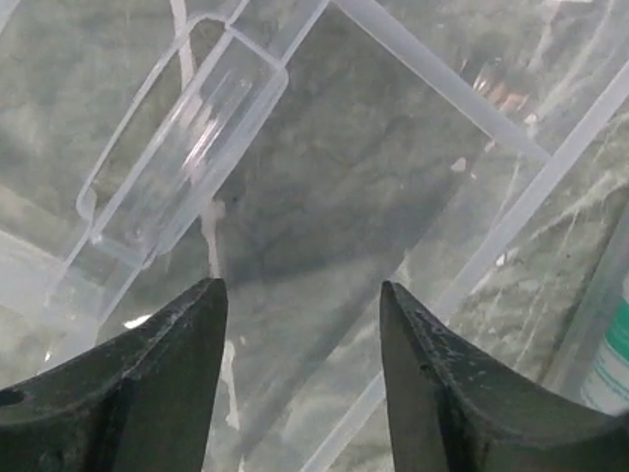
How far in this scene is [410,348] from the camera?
10.0 cm

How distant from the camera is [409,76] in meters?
0.148

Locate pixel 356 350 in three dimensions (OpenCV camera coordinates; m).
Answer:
(0.012, 0.034, 0.177)

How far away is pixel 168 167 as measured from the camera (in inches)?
5.60

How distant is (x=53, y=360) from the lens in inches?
6.09

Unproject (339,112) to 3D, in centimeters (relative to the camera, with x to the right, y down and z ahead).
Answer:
(0.6, -3.1, 14.7)

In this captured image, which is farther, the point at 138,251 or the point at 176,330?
the point at 138,251

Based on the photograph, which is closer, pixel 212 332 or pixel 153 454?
pixel 153 454

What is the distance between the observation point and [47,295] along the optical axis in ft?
0.484

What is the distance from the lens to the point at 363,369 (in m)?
0.181

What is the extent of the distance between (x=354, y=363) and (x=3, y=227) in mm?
102

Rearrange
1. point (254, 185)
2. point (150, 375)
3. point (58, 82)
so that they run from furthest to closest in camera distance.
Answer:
point (254, 185) > point (58, 82) > point (150, 375)

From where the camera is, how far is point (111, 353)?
0.311 ft

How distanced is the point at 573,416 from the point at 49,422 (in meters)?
0.058

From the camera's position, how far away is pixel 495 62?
152 mm

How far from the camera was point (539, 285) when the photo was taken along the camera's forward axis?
185mm

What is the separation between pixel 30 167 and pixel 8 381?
58 mm

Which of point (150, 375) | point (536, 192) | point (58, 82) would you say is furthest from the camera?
point (536, 192)

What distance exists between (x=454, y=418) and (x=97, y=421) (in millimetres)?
41

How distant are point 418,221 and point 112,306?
0.085 meters

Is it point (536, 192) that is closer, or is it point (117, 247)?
point (117, 247)

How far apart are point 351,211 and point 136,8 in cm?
7.2

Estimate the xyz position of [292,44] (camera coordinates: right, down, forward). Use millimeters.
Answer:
(-5, -45, 138)
